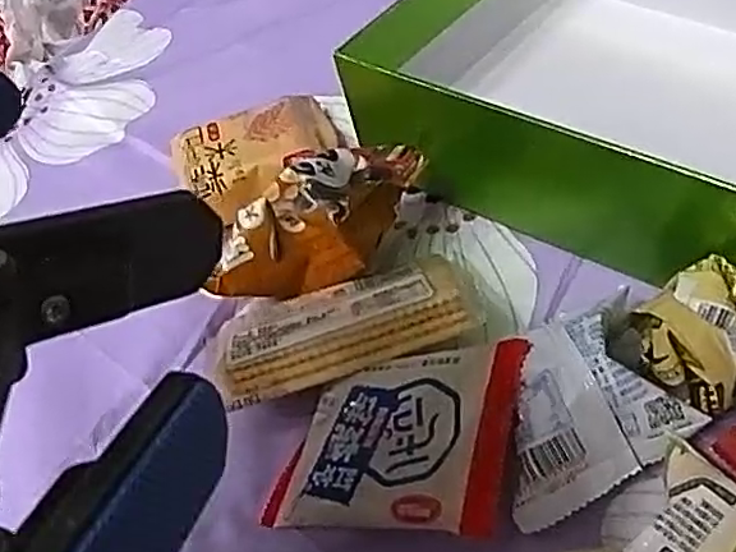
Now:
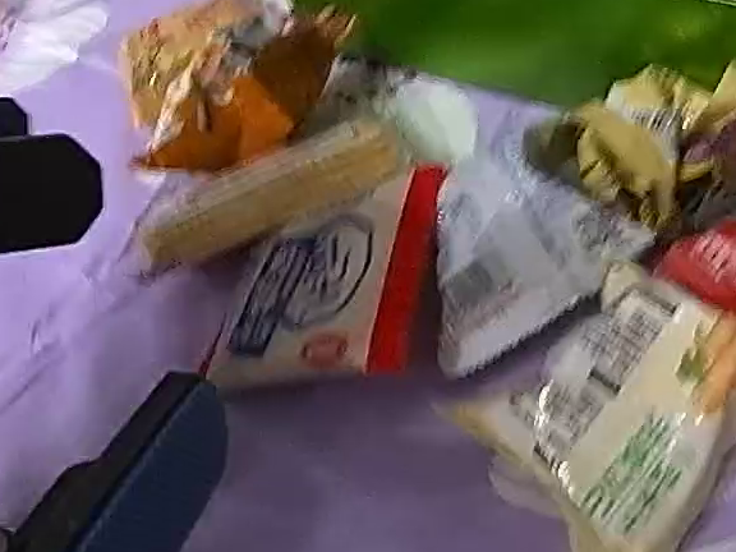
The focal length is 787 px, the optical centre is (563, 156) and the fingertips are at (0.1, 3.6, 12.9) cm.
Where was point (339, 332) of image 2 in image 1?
[430, 495]
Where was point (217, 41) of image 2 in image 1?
[295, 175]
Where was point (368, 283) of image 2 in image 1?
[458, 450]
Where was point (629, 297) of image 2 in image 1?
[698, 486]
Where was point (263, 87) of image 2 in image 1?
[339, 228]
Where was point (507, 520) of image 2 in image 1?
out of view
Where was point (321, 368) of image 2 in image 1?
[410, 524]
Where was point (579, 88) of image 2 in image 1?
[636, 254]
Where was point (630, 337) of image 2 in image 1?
[697, 520]
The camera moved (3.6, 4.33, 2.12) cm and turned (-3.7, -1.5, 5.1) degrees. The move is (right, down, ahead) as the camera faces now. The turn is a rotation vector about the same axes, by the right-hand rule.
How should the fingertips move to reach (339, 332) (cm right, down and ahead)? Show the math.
Same point in image 1: (430, 495)
Lens distortion: large, but it mostly cancels out here
Corrected for the turn = (430, 495) rotated by (3.7, 1.5, -5.1) degrees = (482, 444)
Parallax in x = 482 - 339 = 143 px
Pixels from centre = 482 - 563 = -81 px
Depth = (focal length * move right - pixels from centre * move ahead) / parallax = (787 * 3.6 - (-81) * 2.12) / 143 = (2833.2 - (-171.72)) / 143 = 3004.92 / 143 = 21.0 cm
Right of the camera ~ -6.3 cm
Down from the camera ~ 4.9 cm
Offset = (right, down, depth) - fingertips = (-6.3, 4.9, 21.0) - (0.1, 3.6, 12.9) = (-6.4, 1.3, 8.1) cm
Between the fingers? no
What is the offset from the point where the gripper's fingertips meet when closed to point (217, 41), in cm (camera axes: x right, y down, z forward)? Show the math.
Same point in image 1: (295, 175)
Lens distortion: too large to triangulate
Estimated depth ~ 28.4 cm
Right of the camera ~ -13.5 cm
Down from the camera ~ -4.5 cm
Offset = (right, down, depth) - fingertips = (-13.5, -4.5, 28.4) - (0.1, 3.6, 12.9) = (-13.6, -8.1, 15.5) cm
Between the fingers? no
